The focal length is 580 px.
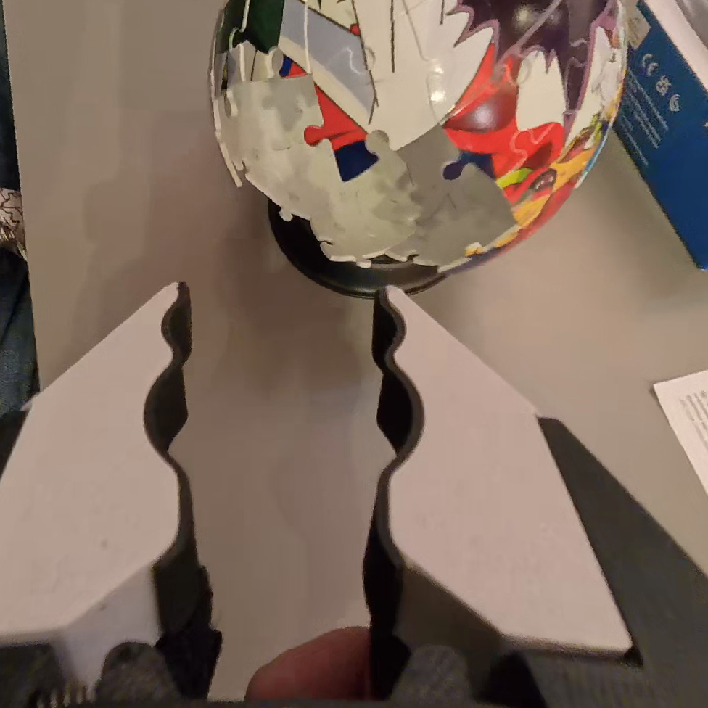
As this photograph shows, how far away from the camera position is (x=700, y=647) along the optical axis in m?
0.067

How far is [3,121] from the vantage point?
281 millimetres

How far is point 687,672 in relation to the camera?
64mm

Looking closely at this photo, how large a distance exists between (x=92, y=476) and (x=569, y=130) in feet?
0.477

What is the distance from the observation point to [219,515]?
0.208m

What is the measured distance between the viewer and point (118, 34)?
284mm

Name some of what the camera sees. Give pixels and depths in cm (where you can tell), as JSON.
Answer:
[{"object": "black stand", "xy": [339, 274]}, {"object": "ball", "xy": [415, 52], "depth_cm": 14.2}]

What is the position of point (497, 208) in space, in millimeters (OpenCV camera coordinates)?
(38, -41, 169)

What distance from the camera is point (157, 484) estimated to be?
0.254ft

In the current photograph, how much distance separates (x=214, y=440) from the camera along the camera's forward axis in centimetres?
21.8

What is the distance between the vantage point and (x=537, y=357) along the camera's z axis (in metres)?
0.248

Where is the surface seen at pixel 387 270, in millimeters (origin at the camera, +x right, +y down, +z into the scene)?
(12, -35, 245)
